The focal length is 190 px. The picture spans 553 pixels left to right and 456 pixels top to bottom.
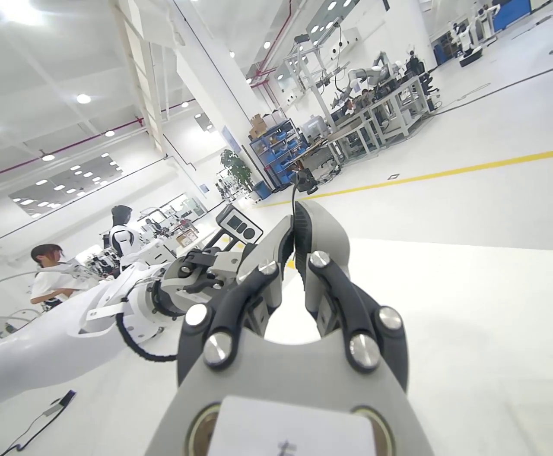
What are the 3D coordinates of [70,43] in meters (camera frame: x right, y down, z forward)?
(-4.271, -3.265, 3.641)

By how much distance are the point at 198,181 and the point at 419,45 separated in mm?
7184

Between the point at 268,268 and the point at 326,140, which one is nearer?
the point at 268,268

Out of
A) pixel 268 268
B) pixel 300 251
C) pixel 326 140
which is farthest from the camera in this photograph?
pixel 326 140

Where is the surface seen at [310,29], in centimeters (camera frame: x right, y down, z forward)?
(48.7, -519.4, 544.3)

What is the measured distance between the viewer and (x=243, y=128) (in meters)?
4.527

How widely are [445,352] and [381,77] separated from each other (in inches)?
159.43

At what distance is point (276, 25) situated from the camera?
547.3 cm

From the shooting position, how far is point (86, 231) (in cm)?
547.0

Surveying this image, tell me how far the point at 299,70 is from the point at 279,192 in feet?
8.906

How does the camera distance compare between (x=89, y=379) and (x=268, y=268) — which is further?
(x=89, y=379)

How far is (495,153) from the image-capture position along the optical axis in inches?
68.44

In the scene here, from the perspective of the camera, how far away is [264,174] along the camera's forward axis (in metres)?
4.949

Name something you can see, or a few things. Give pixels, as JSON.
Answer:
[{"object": "thin black zip tie", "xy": [293, 200]}]

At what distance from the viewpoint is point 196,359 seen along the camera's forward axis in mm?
60

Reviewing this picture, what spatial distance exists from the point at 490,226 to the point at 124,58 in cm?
732.6

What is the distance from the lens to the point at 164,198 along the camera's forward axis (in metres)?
6.201

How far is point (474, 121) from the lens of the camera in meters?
2.475
